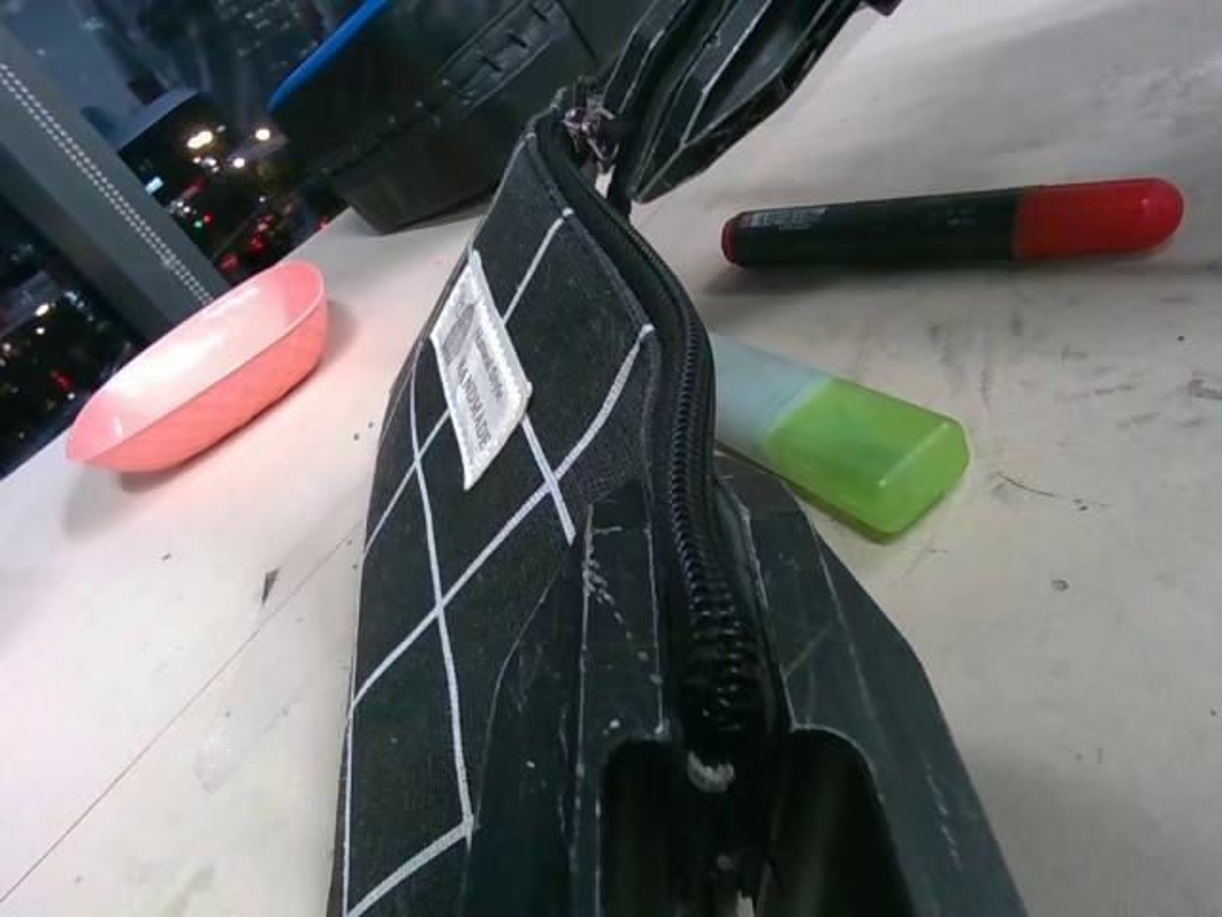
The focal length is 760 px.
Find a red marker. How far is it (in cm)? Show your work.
Location: (955, 224)
Edges: (722, 244), (1181, 212)
Apparent size = √((1181 − 722)² + (244 − 212)²) = 460 px
Real size ≈ 12.1 cm
Depth = focal length × real size ÷ apparent size = 760 × 12.1 ÷ 460 = 20.0 cm
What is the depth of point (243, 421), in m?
0.376
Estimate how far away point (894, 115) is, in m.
0.278
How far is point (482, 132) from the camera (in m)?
0.424
